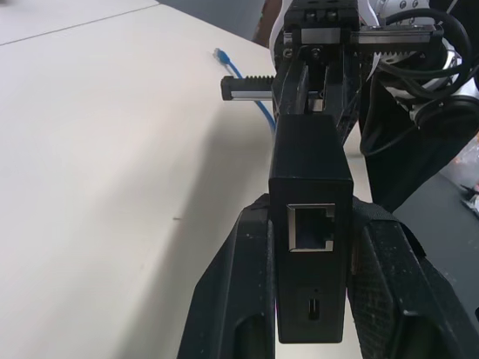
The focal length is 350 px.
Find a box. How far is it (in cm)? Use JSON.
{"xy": [308, 230], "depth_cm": 8.0}
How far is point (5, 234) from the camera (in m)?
0.185
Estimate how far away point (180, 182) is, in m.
0.270
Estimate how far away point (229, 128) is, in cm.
36.4
